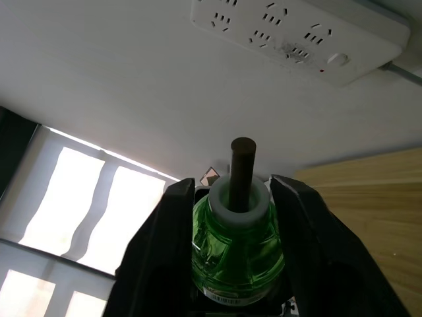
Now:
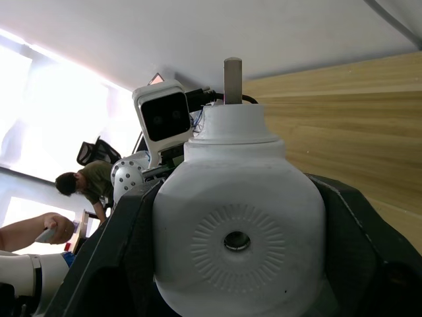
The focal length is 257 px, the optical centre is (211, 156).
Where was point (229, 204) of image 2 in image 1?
moved
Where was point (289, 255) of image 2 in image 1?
moved
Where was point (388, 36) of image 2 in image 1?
out of view
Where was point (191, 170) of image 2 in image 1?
moved
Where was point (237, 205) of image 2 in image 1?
moved
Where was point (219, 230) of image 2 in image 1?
moved
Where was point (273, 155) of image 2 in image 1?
moved
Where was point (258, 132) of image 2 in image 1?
moved
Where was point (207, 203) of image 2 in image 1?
moved
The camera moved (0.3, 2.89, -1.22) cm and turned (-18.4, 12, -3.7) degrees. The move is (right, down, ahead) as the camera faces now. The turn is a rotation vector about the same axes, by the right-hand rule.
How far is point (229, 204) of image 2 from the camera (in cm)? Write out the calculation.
In image 1: it moved, so can't triangulate
Depth ≈ 7.8 cm
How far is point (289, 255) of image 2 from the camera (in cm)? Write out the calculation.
In image 1: it moved, so can't triangulate
Depth ≈ 7.8 cm
